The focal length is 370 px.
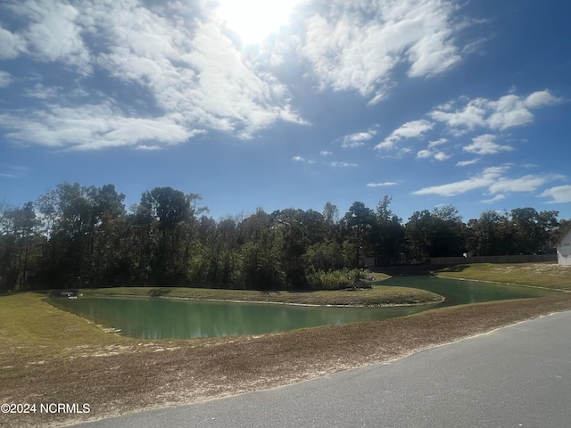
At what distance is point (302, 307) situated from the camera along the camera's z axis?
34781 millimetres

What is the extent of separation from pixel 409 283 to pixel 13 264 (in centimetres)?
6263

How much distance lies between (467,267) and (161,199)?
204 feet

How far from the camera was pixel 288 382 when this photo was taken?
781cm

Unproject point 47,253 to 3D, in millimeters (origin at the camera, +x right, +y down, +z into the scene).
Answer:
(-40339, 6736, 62781)

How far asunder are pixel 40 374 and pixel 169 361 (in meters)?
2.98

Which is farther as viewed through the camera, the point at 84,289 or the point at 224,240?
the point at 224,240

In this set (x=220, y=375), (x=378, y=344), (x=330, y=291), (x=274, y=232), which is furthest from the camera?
(x=274, y=232)

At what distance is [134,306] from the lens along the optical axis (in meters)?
37.3

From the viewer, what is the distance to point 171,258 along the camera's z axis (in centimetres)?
6384

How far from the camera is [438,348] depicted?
10828 millimetres

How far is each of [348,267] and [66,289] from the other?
138 ft

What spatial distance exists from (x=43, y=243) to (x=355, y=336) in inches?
2608

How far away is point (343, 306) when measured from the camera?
33.8 meters

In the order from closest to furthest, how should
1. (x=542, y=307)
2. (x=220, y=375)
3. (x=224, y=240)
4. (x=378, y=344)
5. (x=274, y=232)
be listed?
(x=220, y=375)
(x=378, y=344)
(x=542, y=307)
(x=274, y=232)
(x=224, y=240)

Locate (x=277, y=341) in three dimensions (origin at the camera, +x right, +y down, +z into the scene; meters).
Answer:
(-0.26, 4.33, 12.60)

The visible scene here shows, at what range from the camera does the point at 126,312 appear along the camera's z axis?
104 ft

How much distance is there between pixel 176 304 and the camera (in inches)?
1538

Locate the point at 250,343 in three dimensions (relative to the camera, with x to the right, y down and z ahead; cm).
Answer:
(-118, 434, 1238)

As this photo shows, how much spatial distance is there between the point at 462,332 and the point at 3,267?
67663 millimetres

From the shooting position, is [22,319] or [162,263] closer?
[22,319]

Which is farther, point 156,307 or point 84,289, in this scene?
point 84,289

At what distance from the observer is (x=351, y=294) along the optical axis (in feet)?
119
